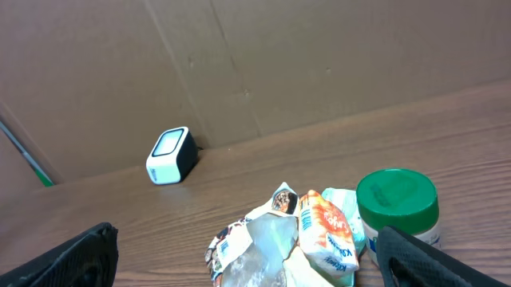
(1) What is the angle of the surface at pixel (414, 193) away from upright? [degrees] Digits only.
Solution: 89
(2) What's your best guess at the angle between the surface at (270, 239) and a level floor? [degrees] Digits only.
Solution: 29
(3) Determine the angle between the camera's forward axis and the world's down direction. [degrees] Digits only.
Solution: 66
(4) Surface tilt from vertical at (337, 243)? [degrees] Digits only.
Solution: 41
